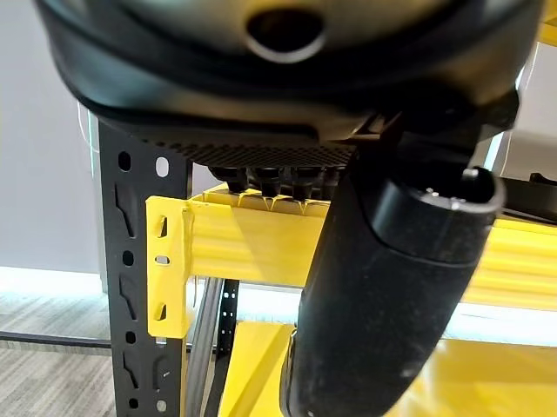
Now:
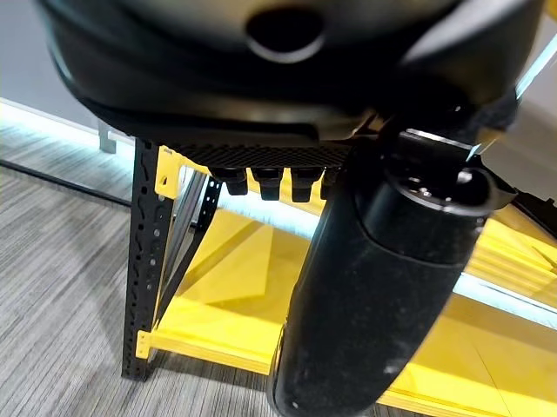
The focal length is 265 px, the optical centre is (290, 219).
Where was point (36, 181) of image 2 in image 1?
[31, 346]
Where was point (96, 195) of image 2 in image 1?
[97, 346]
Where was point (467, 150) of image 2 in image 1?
on the gripper
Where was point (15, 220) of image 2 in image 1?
[2, 404]
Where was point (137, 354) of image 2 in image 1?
out of view
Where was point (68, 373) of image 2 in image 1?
out of view
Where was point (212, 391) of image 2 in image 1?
out of view
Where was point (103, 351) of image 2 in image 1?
out of view
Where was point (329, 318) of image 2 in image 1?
on the gripper
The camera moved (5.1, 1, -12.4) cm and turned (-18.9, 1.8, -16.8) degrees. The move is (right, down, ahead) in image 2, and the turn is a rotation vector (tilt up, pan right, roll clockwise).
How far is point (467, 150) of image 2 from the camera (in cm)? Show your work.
In image 1: it moves with the camera, so can't triangulate
Depth ~ 5.3 cm
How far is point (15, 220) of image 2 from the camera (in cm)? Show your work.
In image 1: (2, 404)
Lens distortion: too large to triangulate
Depth ~ 71.4 cm
